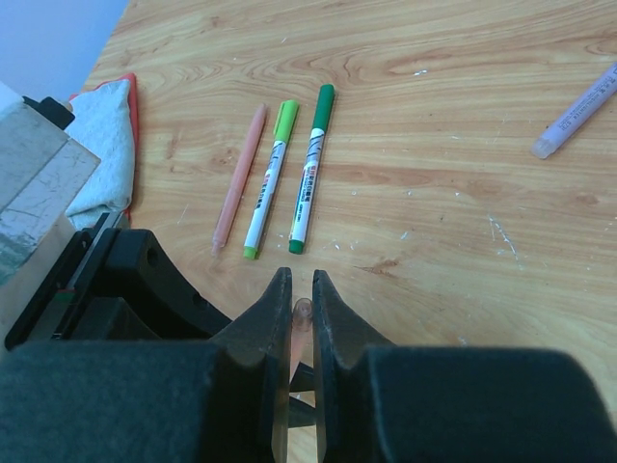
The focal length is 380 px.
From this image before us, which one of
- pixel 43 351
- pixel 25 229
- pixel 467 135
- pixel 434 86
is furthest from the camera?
pixel 434 86

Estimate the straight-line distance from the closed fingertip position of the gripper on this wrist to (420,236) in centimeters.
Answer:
11.0

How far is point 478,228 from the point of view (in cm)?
21.2

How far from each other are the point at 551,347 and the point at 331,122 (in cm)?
21.1

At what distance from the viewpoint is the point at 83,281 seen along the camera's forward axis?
0.124 meters

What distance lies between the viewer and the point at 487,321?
7.56 inches

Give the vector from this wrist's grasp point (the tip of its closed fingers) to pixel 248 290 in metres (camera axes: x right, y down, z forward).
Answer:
(-0.036, 0.026, 0.130)

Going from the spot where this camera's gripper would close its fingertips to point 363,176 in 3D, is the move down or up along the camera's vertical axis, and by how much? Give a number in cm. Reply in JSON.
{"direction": "up", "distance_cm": 5.7}

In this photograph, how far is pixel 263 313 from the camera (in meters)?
0.099

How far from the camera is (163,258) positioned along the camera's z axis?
0.489ft

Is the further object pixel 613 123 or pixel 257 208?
pixel 257 208

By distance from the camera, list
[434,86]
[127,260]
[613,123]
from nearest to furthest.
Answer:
[127,260] → [613,123] → [434,86]

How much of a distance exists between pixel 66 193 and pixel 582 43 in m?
0.277

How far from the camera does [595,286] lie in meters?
0.174

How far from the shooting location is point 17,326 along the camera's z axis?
110 millimetres

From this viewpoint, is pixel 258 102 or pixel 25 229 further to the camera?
pixel 258 102

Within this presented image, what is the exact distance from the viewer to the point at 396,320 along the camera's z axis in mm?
215

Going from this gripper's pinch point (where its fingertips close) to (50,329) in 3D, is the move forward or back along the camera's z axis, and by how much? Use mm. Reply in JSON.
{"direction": "back", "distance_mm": 38}

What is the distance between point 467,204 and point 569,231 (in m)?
0.052

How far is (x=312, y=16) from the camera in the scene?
1.199 feet

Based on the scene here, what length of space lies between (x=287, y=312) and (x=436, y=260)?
0.141 m

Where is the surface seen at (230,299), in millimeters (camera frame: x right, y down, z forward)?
(-57, 53, 284)

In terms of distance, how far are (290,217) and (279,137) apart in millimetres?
72

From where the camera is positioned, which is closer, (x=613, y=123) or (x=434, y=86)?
(x=613, y=123)

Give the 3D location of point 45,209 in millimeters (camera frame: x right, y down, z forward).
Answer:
(-59, -4, 84)

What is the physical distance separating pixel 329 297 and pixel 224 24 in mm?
444

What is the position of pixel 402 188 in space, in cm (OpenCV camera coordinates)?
(6.3, -2.7, 24.5)
